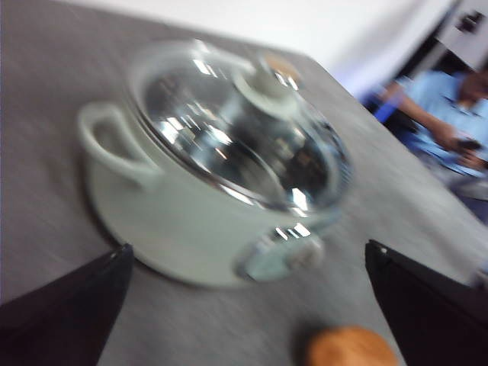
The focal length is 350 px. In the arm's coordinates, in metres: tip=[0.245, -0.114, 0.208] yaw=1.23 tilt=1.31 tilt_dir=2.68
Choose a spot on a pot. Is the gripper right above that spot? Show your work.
Pot: at (191, 205)
Going straight down, the gripper lands: below the image
Error right in the image ≈ -0.013 m
Error up in the image ≈ 0.103 m
Image right, in the arm's axes = (cos(yaw), sin(yaw)) = (cos(1.23), sin(1.23)) = (0.334, 0.942)
Image up, in the arm's axes = (-sin(yaw), cos(yaw)) = (-0.942, 0.334)
Move = error right × image right + error up × image up = -0.013 × (0.334, 0.942) + 0.103 × (-0.942, 0.334) = (-0.101, 0.022) m
New position = tip + move = (0.245, -0.114) + (-0.101, 0.022) = (0.144, -0.092) m
Length of the move = √((-0.101)² + 0.022²) = 0.103 m
Lined up (within 0.02 m)? 0.103 ≥ 0.02, so no
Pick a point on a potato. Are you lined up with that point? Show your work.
Potato: at (351, 348)
Going straight down, the gripper lands: below the image
Error right in the image ≈ 0.171 m
Error up in the image ≈ 0.074 m
Image right, in the arm's axes = (cos(yaw), sin(yaw)) = (cos(1.23), sin(1.23)) = (0.334, 0.942)
Image up, in the arm's axes = (-sin(yaw), cos(yaw)) = (-0.942, 0.334)
Move = error right × image right + error up × image up = 0.171 × (0.334, 0.942) + 0.074 × (-0.942, 0.334) = (-0.013, 0.186) m
New position = tip + move = (0.245, -0.114) + (-0.013, 0.186) = (0.232, 0.072) m
Length of the move = √((-0.013)² + 0.186²) = 0.186 m
Lined up (within 0.02 m)? 0.186 ≥ 0.02, so no
